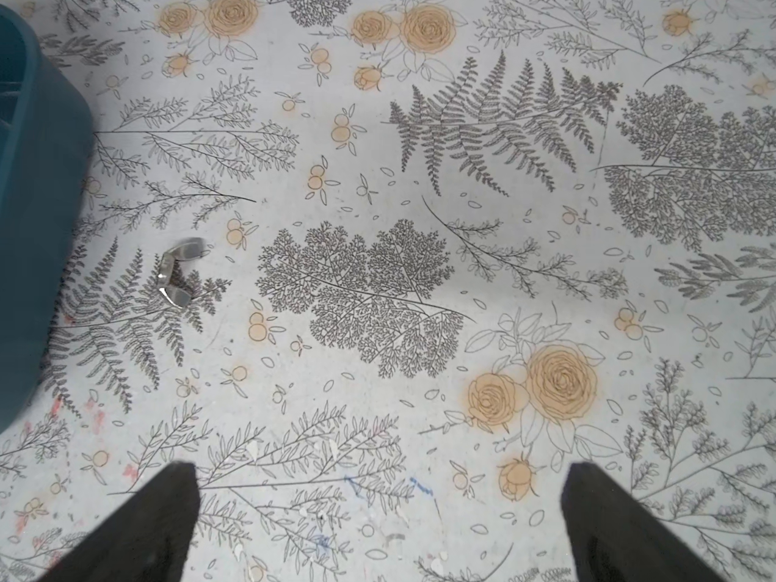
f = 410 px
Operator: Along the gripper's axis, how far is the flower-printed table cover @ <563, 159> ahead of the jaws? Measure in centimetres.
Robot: The flower-printed table cover @ <563, 159>: 20.2 centimetres.
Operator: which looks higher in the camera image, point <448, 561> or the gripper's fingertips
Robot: The gripper's fingertips are higher in the camera image.
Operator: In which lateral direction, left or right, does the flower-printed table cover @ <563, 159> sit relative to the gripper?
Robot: Right, I think.
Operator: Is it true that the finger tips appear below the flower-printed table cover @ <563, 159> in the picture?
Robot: Yes.
